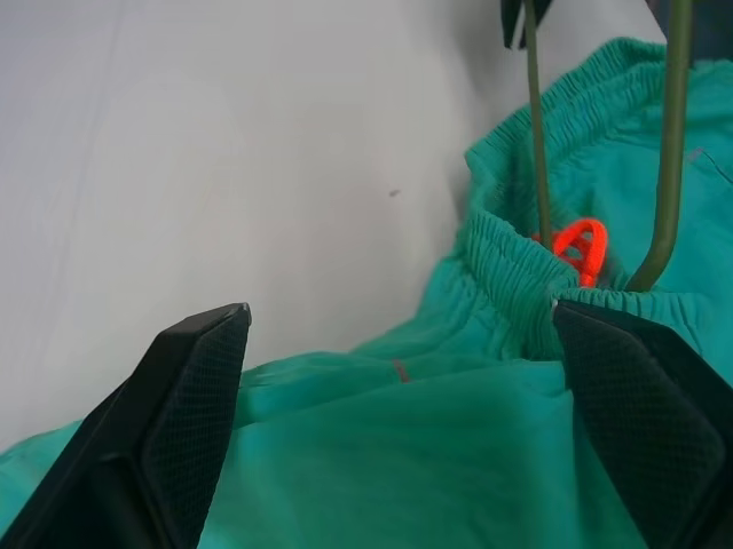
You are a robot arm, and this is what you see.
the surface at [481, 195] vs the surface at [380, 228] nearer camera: The surface at [481, 195]
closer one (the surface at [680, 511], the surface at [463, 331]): The surface at [680, 511]
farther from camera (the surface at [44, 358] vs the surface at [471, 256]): The surface at [44, 358]
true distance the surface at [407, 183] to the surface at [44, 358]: 22 cm
